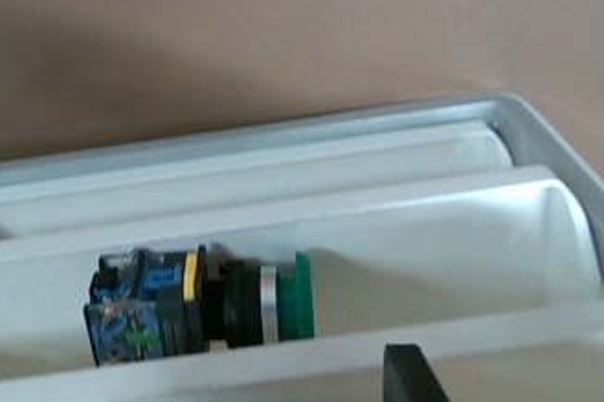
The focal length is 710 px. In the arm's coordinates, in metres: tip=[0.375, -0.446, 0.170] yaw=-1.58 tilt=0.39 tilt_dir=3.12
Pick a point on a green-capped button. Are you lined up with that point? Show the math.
Green-capped button: pixel (195, 305)
Going straight down, the gripper lands at: (205, 54)
Gap right in the image ≈ -0.001 m
Gap up in the image ≈ -0.041 m
Image right, in the arm's axes = (cos(yaw), sin(yaw)) = (cos(-1.58), sin(-1.58)) = (-0.009, -1.000)
Image up, in the arm's axes = (-sin(yaw), cos(yaw)) = (1.000, -0.009)
Move = gap right × image right + gap up × image up = -0.001 × (-0.009, -1.000) + (-0.041) × (1.000, -0.009) = (-0.041, 0.001) m
Goal = tip + move = (0.375, -0.446) + (-0.041, 0.001) = (0.334, -0.445) m
Distance to move = √((-0.041)² + 0.001²) = 0.041 m
Lined up (within 0.02 m)? 0.041 ≥ 0.02, so no
